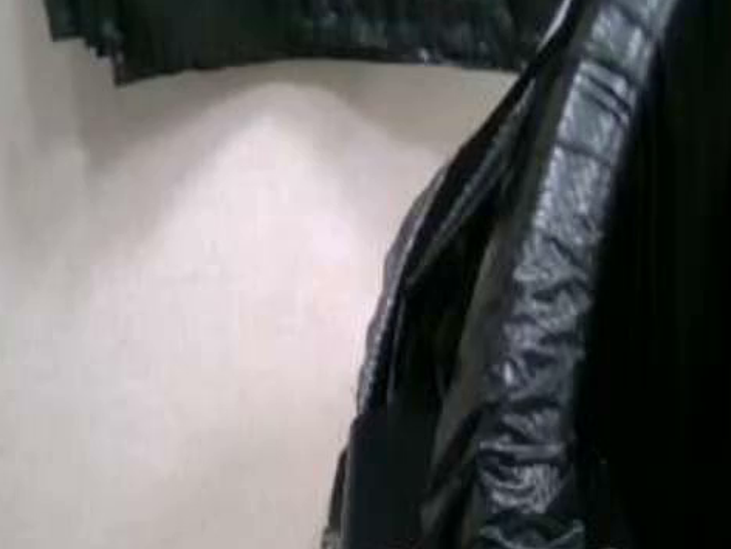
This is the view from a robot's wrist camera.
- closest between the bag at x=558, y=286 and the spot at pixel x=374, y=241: the bag at x=558, y=286
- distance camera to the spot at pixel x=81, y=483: 42.5 cm
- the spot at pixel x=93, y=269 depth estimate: 39.3 cm
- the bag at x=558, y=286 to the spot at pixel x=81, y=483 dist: 38.0 cm
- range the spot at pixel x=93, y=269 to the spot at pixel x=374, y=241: 14.7 cm
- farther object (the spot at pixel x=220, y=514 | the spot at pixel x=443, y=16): the spot at pixel x=220, y=514
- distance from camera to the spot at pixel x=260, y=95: 38.8 cm
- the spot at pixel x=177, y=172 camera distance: 38.9 cm
